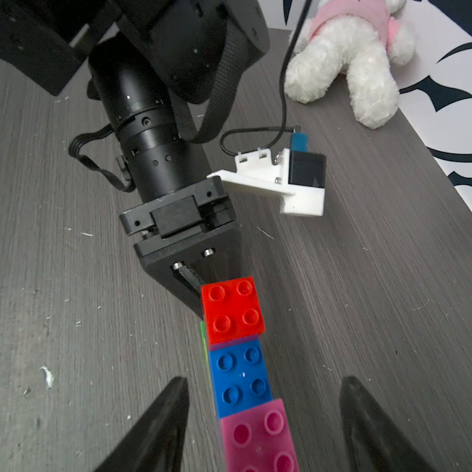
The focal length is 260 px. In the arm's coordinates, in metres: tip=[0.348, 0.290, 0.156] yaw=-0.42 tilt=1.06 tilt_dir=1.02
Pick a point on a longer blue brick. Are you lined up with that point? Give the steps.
Longer blue brick: pixel (240, 378)
Spot straight below the gripper: (248, 400)
Error right in the image ≈ -0.005 m
Error up in the image ≈ 0.010 m
Image right, in the arm's axes = (cos(yaw), sin(yaw)) = (cos(-0.42), sin(-0.42)) = (0.913, -0.408)
Image up, in the arm's axes = (-sin(yaw), cos(yaw)) = (0.408, 0.913)
Move = error right × image right + error up × image up = -0.005 × (0.913, -0.408) + 0.010 × (0.408, 0.913) = (0.000, 0.011) m
New position = tip + move = (0.348, 0.290) + (0.000, 0.011) = (0.348, 0.301) m
Length of the move = √(0.000² + 0.011²) = 0.011 m
Lined up (within 0.02 m)? 0.011 < 0.02, so yes
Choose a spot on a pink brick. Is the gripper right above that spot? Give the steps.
Pink brick: pixel (258, 436)
Spot straight below the gripper: (248, 400)
Error right in the image ≈ 0.003 m
Error up in the image ≈ -0.015 m
Image right, in the arm's axes = (cos(yaw), sin(yaw)) = (cos(-0.42), sin(-0.42)) = (0.913, -0.408)
Image up, in the arm's axes = (-sin(yaw), cos(yaw)) = (0.408, 0.913)
Move = error right × image right + error up × image up = 0.003 × (0.913, -0.408) + (-0.015) × (0.408, 0.913) = (-0.003, -0.015) m
New position = tip + move = (0.348, 0.290) + (-0.003, -0.015) = (0.345, 0.275) m
Length of the move = √((-0.003)² + (-0.015)²) = 0.015 m
Lined up (within 0.02 m)? 0.015 < 0.02, so yes
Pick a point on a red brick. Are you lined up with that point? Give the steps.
Red brick: pixel (233, 309)
Spot straight below the gripper: (248, 400)
Error right in the image ≈ -0.014 m
Error up in the image ≈ 0.040 m
Image right, in the arm's axes = (cos(yaw), sin(yaw)) = (cos(-0.42), sin(-0.42)) = (0.913, -0.408)
Image up, in the arm's axes = (-sin(yaw), cos(yaw)) = (0.408, 0.913)
Move = error right × image right + error up × image up = -0.014 × (0.913, -0.408) + 0.040 × (0.408, 0.913) = (0.004, 0.042) m
New position = tip + move = (0.348, 0.290) + (0.004, 0.042) = (0.352, 0.332) m
Length of the move = √(0.004² + 0.042²) = 0.042 m
Lined up (within 0.02 m)? 0.042 ≥ 0.02, so no
